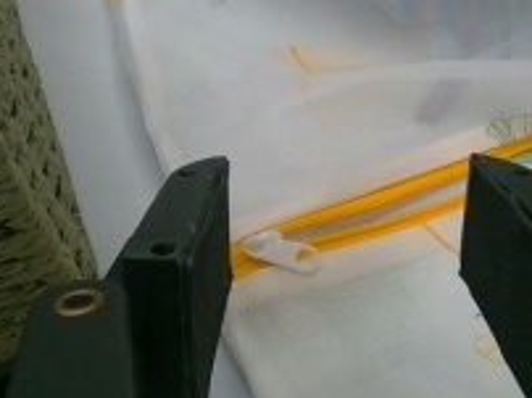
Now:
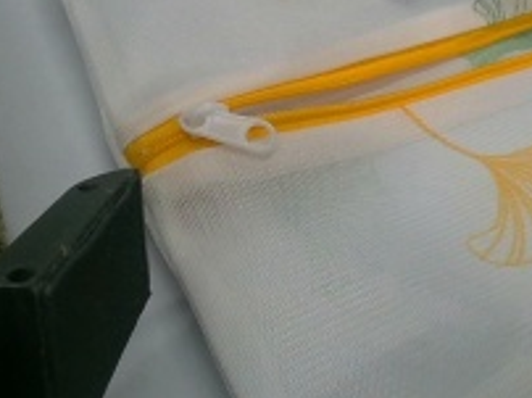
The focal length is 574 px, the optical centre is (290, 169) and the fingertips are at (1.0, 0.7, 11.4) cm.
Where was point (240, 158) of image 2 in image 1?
[291, 276]
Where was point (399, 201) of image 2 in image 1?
[420, 306]
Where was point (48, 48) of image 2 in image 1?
[141, 178]
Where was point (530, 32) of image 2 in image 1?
out of view
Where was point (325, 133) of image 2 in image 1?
[359, 249]
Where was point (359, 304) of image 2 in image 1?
[385, 393]
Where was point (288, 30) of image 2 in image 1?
[331, 159]
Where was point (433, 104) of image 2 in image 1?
[449, 219]
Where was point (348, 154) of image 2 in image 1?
[379, 266]
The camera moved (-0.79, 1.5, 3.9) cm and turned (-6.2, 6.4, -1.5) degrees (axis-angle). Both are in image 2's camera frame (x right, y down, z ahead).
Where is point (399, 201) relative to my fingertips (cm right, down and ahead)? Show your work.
Match in image 1: (420, 306)
Lens distortion: small
With the camera's turn undone = (420, 306) rotated by (6.2, -6.4, 1.5) degrees = (349, 242)
Disparity in x = 349 - 399 = -50 px
Pixels from centre = 349 - 290 = 59 px
Depth = (focal length * move right - pixels from centre * move ahead) / disparity = (574 * (-0.79) - 59 * 3.9) / (-50) = (-453.46 - 230.1) / (-50) = -683.56 / (-50) = 13.7 cm
Right of the camera = (x - centre x) * depth / focal length = (399 - 290) * 13.7 / 574 = 2.6 cm
Down from the camera = (y - centre y) * depth / focal length = (201 - 169) * 13.7 / 574 = 0.8 cm
From the fingertips = (right, down, depth) - fingertips = (2.6, 0.8, 13.7) - (1.0, 0.7, 11.4) = (1.6, 0.1, 2.3) cm
Between the fingers? no
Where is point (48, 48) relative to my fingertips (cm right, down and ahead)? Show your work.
Match in image 1: (141, 178)
Lens distortion: small
With the camera's turn undone = (141, 178) rotated by (6.2, -6.4, 1.5) degrees = (70, 110)
Disparity in y = 110 - 48 = 62 px
Pixels from centre = 110 - 169 = -59 px
Depth = (focal length * move down - pixels from centre * move ahead) / disparity = (574 * 1.5 - (-59) * 3.9) / 62 = (861 - (-230.1)) / 62 = 1091.1 / 62 = 17.6 cm
Right of the camera = (x - centre x) * depth / focal length = (48 - 290) * 17.6 / 574 = -7.4 cm
Down from the camera = (y - centre y) * depth / focal length = (48 - 169) * 17.6 / 574 = -3.7 cm
From the fingertips = (right, down, depth) - fingertips = (-7.4, -3.7, 17.6) - (1.0, 0.7, 11.4) = (-8.4, -4.4, 6.2) cm
Between the fingers? no
